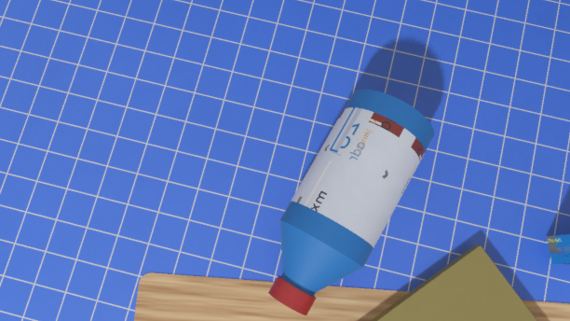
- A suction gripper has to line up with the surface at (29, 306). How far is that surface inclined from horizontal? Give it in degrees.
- 0°
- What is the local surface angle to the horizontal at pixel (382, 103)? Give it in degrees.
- 19°
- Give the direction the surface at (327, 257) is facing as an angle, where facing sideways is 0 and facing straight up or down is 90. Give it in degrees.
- 54°
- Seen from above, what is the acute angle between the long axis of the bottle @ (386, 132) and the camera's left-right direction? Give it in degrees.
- 60°
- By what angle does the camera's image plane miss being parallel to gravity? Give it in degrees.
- 78°
